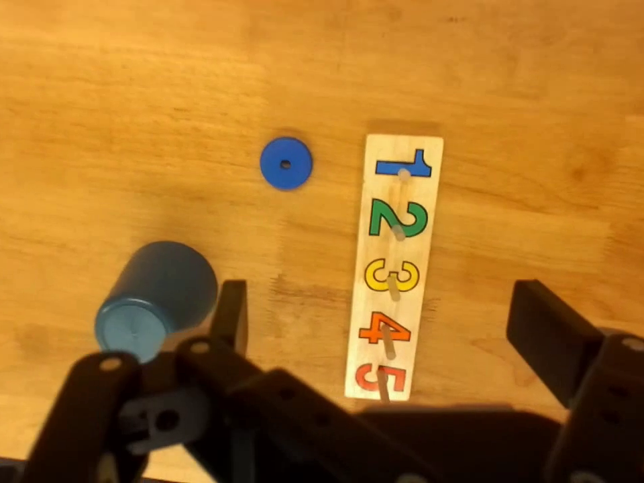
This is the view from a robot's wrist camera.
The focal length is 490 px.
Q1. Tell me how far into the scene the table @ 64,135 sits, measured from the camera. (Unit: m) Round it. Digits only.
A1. 0.36

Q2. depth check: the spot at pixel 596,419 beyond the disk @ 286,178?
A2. No.

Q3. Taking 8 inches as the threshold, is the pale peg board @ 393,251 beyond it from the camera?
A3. Yes.

